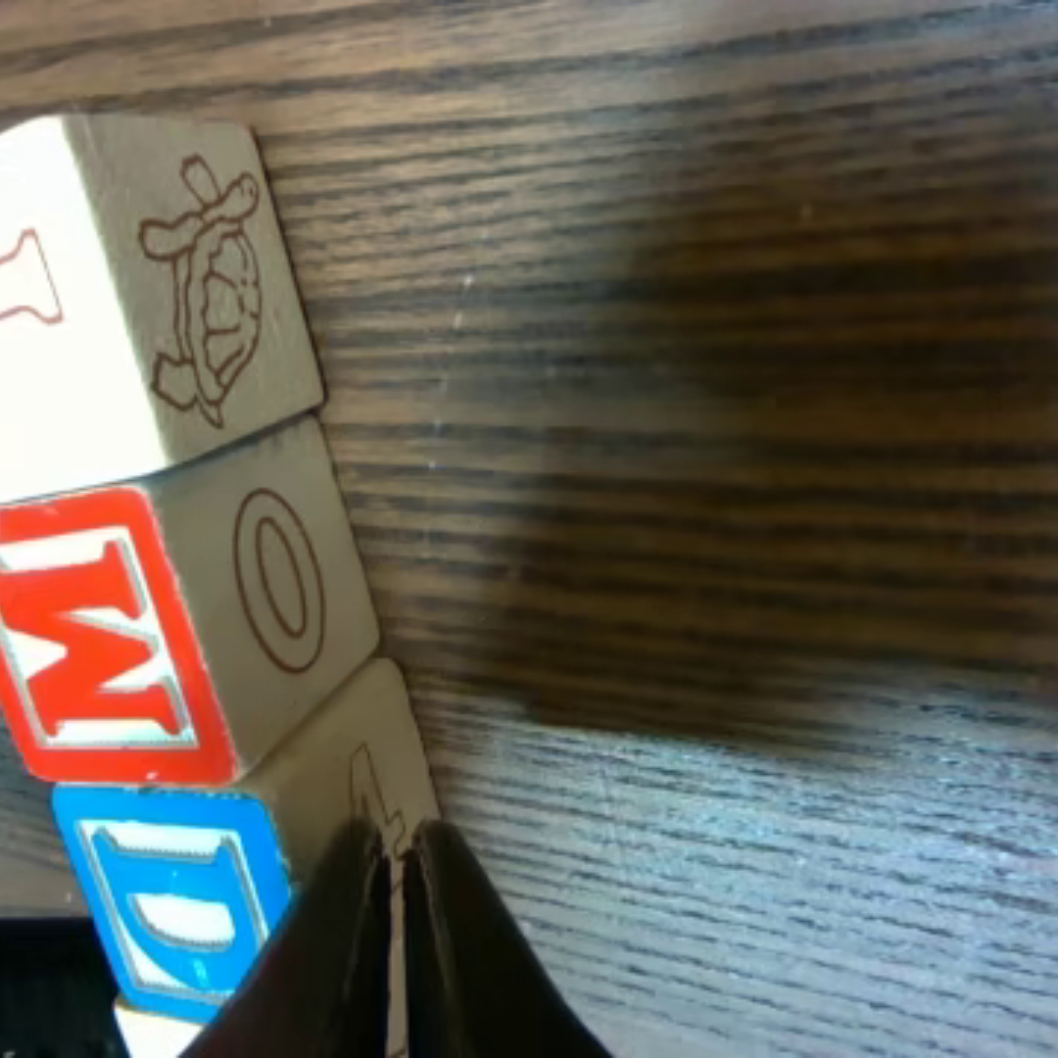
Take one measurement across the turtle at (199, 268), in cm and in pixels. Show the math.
Physical span ≈ 2.5 cm
Edges: (199, 157), (199, 412)
Span in pixels = 412 - 157 = 255 px
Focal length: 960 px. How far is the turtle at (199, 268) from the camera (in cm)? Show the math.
Distance = focal length * physical span / span in pixels = 960 * 2.5 / 255 = 9.4 cm
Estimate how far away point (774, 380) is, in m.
0.09
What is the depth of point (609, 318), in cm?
9.0
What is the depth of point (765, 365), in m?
0.09
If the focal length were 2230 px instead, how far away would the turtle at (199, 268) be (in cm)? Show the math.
Distance = focal length * physical span / span in pixels = 2230 * 2.5 / 255 = 21.9 cm
